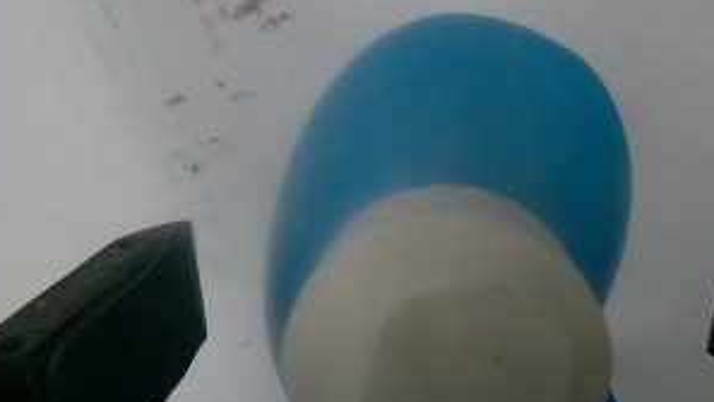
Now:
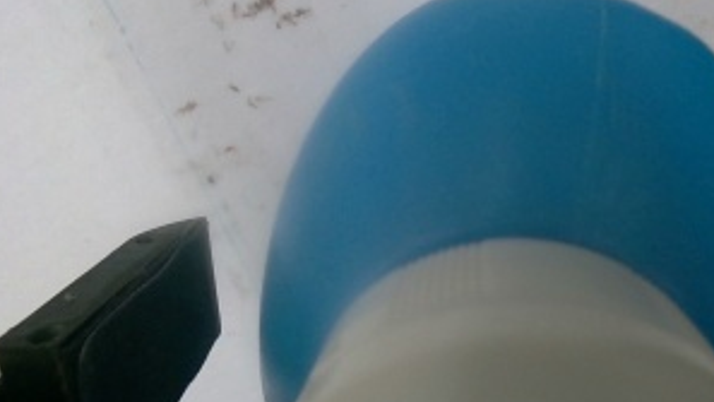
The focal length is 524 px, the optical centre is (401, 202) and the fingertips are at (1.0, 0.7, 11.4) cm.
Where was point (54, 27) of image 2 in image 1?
[48, 20]
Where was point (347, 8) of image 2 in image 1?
[327, 15]
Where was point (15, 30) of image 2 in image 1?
[9, 21]
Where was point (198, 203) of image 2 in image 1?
[182, 190]
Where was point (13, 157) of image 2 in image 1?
[0, 143]
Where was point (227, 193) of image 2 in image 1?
[210, 181]
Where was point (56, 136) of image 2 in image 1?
[45, 123]
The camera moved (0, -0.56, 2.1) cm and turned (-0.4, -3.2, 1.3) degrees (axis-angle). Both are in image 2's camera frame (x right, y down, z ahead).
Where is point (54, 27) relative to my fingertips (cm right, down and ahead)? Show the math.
In image 1: (48, 20)
Lens distortion: small
With the camera's turn undone = (48, 20) rotated by (0.4, 3.2, -1.3) degrees = (84, 30)
Shift in x = 84 - 54 = 30 px
Pixels from centre = 84 - 401 = -317 px
Depth = (focal length * move right - pixels from centre * move ahead) / shift = (524 * 0 - (-317) * 2.1) / 30 = (0 - (-665.7)) / 30 = 665.7 / 30 = 22.2 cm
Right of the camera ≈ -14.9 cm
Down from the camera ≈ -7.5 cm
Offset = (right, down, depth) - fingertips = (-14.9, -7.5, 22.2) - (1.0, 0.7, 11.4) = (-15.9, -8.2, 10.8) cm
Between the fingers? no
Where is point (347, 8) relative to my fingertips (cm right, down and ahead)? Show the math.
In image 1: (327, 15)
Lens distortion: small
With the camera's turn undone = (327, 15) rotated by (0.4, 3.2, -1.3) degrees = (352, 13)
Shift in x = 352 - 347 = 5 px, too small to triangulate
Depth ≈ 19.8 cm
Right of the camera = (x - centre x) * depth / focal length = (347 - 401) * 19.8 / 524 = -2.0 cm
Down from the camera = (y - centre y) * depth / focal length = (8 - 202) * 19.8 / 524 = -7.3 cm
Offset = (right, down, depth) - fingertips = (-2.0, -7.3, 19.8) - (1.0, 0.7, 11.4) = (-3.0, -8.0, 8.4) cm
Between the fingers? no
